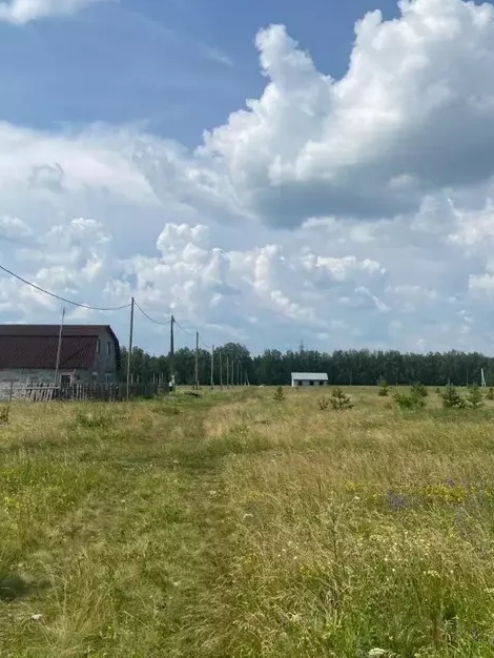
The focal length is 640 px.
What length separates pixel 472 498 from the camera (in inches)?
271

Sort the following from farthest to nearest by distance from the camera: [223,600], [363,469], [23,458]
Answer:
[23,458], [363,469], [223,600]

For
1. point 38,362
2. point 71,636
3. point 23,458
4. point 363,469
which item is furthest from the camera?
point 38,362

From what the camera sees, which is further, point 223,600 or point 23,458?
point 23,458

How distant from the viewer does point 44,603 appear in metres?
5.26

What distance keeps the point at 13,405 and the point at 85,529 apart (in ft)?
79.4

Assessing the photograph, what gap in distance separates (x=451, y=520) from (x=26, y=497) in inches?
247

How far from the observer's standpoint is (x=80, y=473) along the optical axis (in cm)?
1185

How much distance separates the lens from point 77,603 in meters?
5.02

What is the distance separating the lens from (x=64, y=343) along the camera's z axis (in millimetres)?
48596

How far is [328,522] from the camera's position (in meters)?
5.78

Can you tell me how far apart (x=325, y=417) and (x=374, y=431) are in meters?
5.72

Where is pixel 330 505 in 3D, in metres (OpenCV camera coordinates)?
(0.84, 1.78, 6.49)

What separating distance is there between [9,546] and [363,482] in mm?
4495

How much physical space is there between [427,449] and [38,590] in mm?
8750

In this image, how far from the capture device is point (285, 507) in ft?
24.5

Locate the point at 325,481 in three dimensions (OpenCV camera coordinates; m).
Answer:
(1.06, 2.08, 8.72)

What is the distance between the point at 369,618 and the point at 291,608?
734 mm

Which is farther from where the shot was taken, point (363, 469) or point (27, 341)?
point (27, 341)

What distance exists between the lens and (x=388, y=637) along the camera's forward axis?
12.2 feet

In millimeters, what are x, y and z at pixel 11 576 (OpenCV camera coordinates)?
(-2224, 2338, 5999)

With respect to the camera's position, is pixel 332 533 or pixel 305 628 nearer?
pixel 305 628

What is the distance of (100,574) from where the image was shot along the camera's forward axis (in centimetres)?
591
